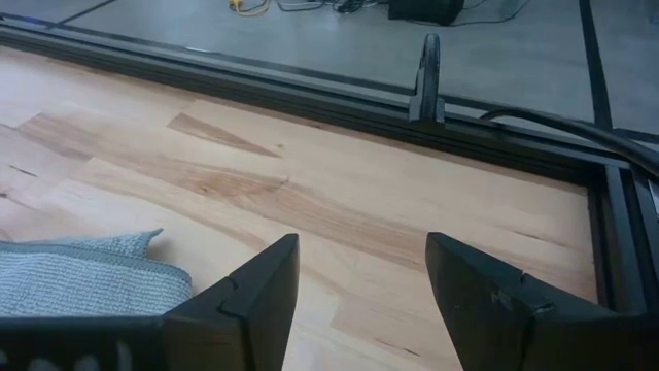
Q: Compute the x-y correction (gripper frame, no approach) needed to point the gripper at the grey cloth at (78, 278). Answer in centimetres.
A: The gripper should go 13.2 cm to the left and 4.2 cm down.
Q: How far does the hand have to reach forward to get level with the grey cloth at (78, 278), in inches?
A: About 1.5 in.
